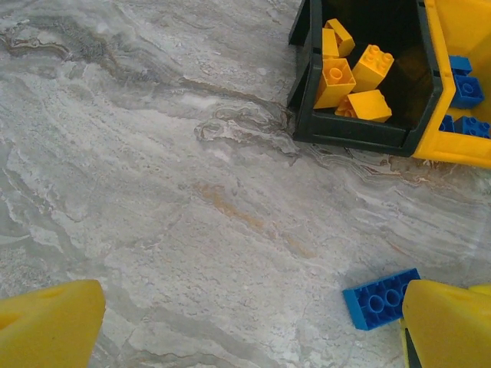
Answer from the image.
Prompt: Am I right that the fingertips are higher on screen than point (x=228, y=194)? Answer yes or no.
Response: No

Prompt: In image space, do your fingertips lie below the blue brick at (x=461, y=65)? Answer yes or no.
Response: Yes

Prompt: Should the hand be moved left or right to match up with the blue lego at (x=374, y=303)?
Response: Right

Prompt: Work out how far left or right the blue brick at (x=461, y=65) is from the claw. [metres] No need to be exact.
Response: Right by 0.24 m

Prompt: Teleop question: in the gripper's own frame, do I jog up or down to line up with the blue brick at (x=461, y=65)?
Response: Up

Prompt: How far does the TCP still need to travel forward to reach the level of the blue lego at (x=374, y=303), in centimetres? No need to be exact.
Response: ~11 cm

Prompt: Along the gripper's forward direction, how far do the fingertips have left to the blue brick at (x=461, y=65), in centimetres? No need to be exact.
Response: ~30 cm

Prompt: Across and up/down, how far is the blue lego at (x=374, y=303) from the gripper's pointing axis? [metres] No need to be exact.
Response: Right by 0.10 m / down by 0.12 m

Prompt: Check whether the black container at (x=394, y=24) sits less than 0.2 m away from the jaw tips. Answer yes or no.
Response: No

